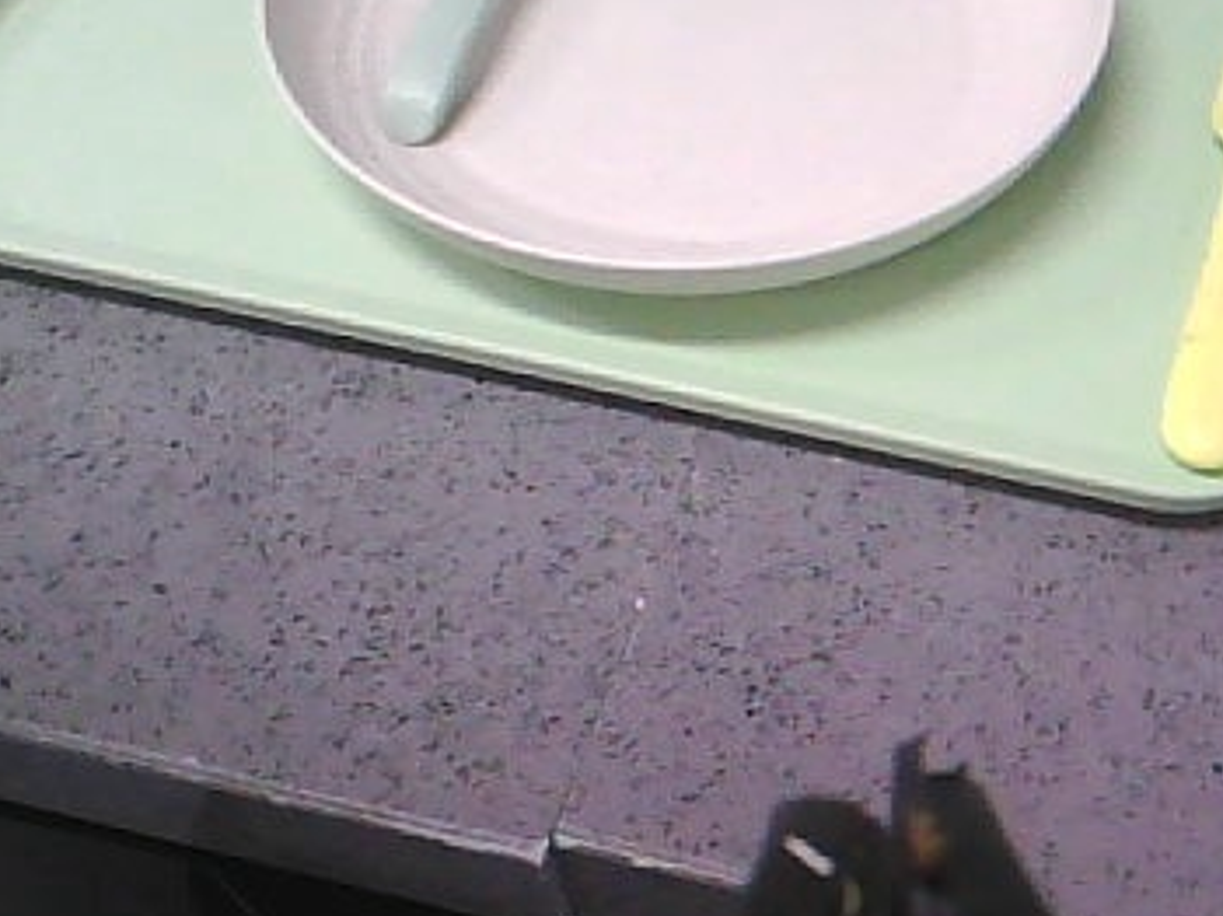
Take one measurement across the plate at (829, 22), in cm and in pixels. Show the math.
Physical size ≈ 22.1 cm
Opposite edges: (263, 10), (1112, 10)
Size in the image = 1112 − 263 = 849 px
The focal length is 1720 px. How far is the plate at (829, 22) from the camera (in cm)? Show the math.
Depth = focal length × physical size ÷ size in the image = 1720 × 22.1 ÷ 849 = 44.8 cm
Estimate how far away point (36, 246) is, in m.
0.432
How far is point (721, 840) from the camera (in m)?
0.342
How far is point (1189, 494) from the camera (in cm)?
38.2
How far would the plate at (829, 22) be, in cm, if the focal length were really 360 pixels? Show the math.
Depth = focal length × physical size ÷ size in the image = 360 × 22.1 ÷ 849 = 9.4 cm
